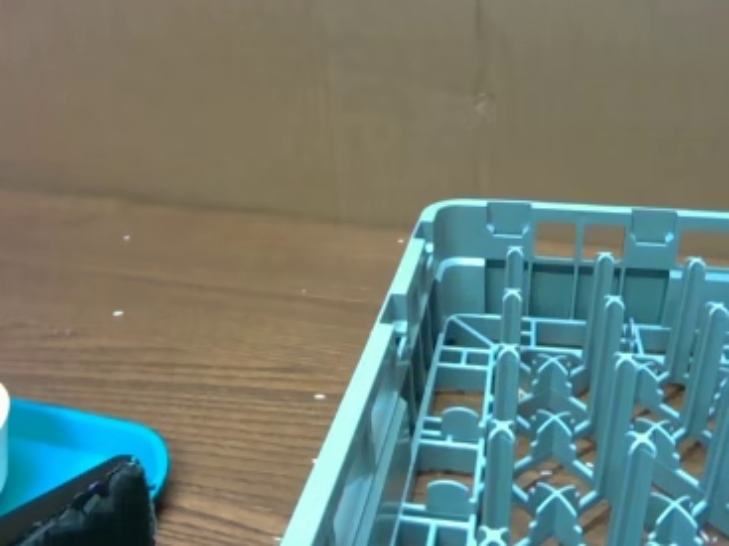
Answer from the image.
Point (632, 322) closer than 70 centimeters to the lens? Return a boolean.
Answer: true
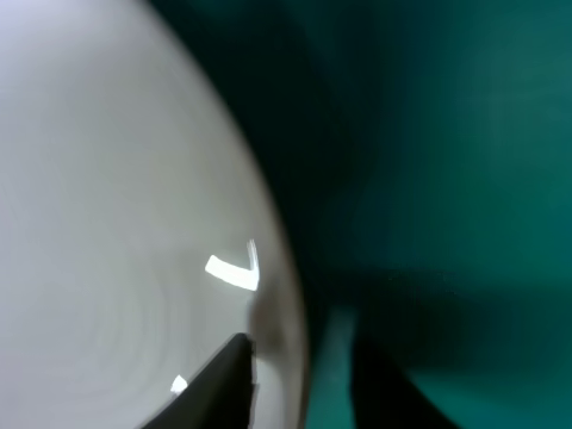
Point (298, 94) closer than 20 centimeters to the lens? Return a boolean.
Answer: true
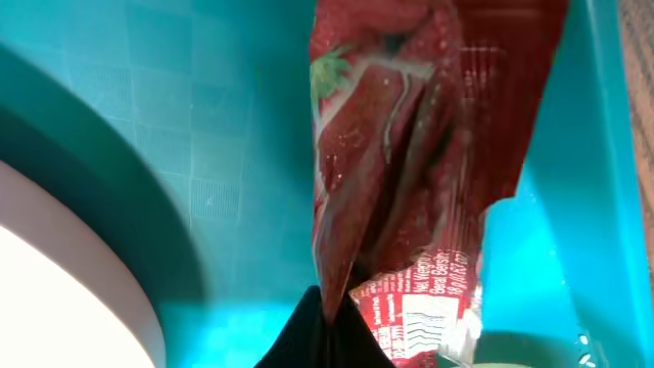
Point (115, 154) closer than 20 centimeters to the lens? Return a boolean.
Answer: true
